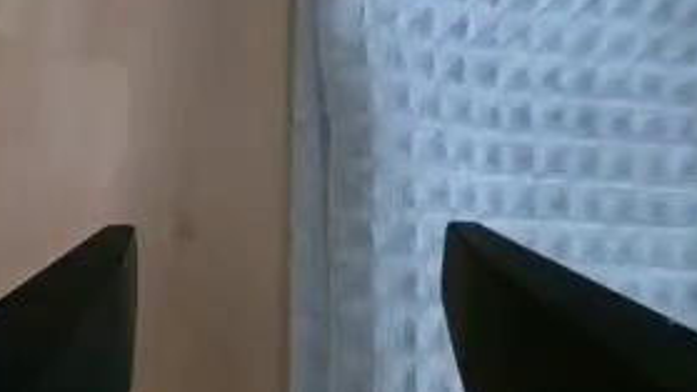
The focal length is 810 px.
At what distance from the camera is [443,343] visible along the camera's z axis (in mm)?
164

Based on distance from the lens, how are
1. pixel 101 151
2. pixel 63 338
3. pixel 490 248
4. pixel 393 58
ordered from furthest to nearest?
pixel 393 58 > pixel 101 151 > pixel 490 248 > pixel 63 338

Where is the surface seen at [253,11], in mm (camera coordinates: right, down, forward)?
(-19, -37, 158)

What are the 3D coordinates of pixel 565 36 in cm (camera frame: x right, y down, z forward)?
(4.6, -3.5, 18.0)

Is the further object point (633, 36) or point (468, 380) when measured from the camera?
point (633, 36)

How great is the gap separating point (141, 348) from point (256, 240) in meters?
0.03

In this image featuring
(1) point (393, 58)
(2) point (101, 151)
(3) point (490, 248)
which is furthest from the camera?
(1) point (393, 58)

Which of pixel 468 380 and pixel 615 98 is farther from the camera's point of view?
pixel 615 98

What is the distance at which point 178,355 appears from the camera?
0.484ft

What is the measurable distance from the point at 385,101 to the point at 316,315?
0.04 meters

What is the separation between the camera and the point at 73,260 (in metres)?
0.09

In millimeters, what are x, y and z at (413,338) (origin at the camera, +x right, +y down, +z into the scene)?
(12, 27, 162)

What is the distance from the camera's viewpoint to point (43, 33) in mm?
145

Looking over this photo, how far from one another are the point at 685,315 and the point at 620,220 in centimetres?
2.3

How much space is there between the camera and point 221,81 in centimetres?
15.5

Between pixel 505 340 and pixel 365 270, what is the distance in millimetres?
70

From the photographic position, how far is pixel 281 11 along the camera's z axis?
0.16 meters

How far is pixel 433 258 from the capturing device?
165mm

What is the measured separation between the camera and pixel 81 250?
9.4 cm

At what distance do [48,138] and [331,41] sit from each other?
0.06m

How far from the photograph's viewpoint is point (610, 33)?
0.603 feet

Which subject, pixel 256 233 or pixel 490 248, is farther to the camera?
pixel 256 233
